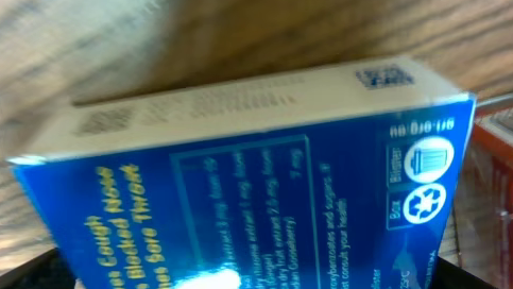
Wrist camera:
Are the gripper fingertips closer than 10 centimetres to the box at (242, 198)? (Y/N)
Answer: Y.
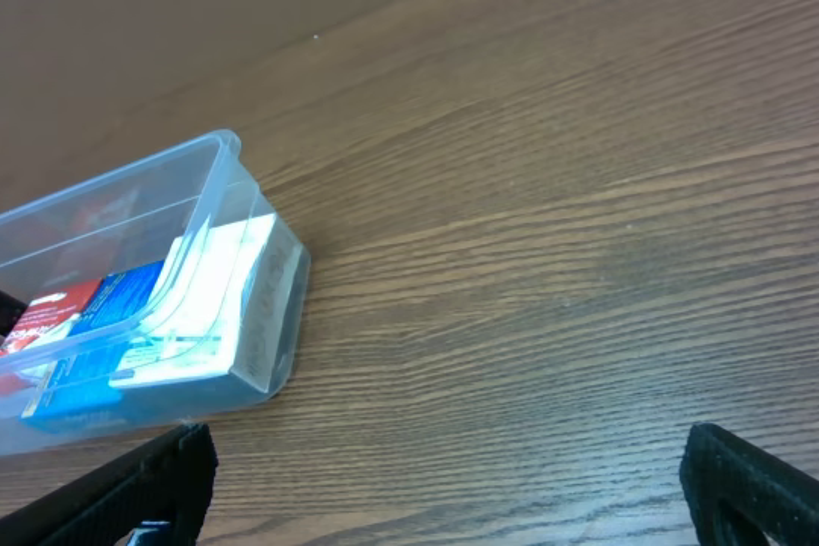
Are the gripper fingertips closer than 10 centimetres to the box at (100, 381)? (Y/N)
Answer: N.
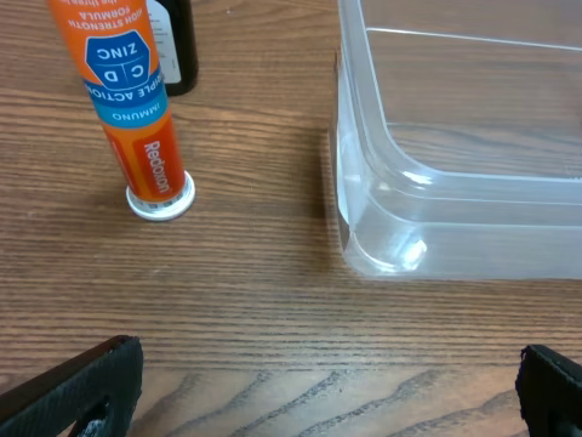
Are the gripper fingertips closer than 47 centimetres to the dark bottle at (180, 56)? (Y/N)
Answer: Y.
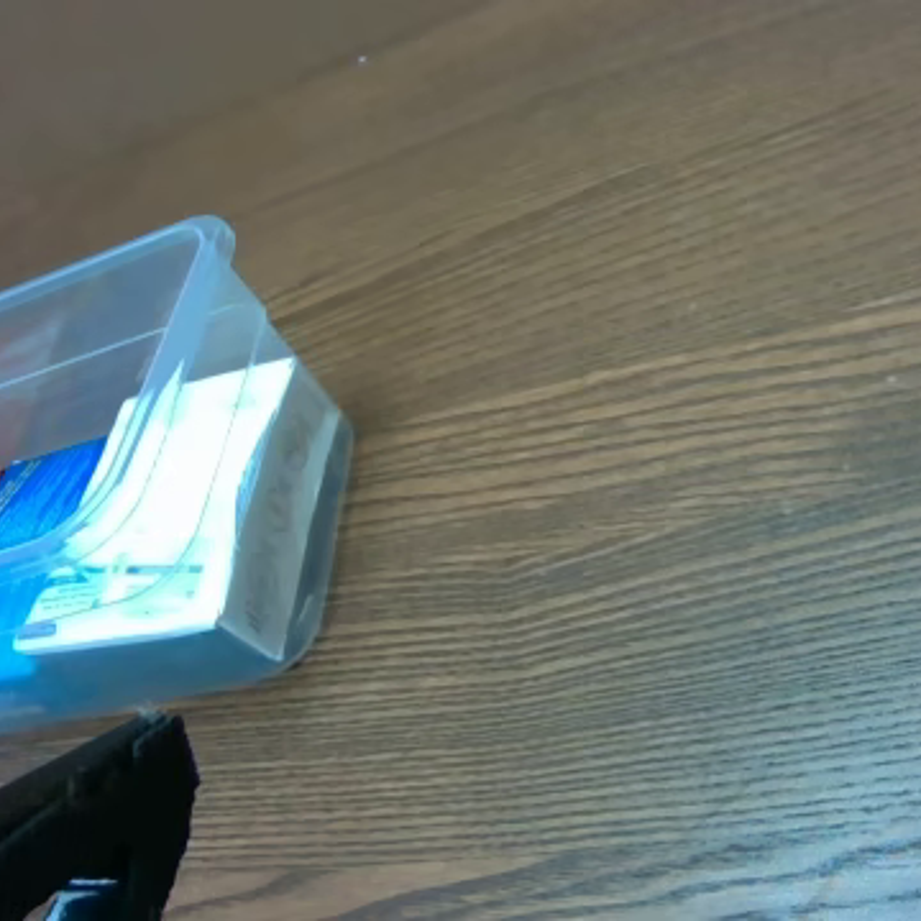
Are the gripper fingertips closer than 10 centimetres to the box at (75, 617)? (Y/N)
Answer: N.
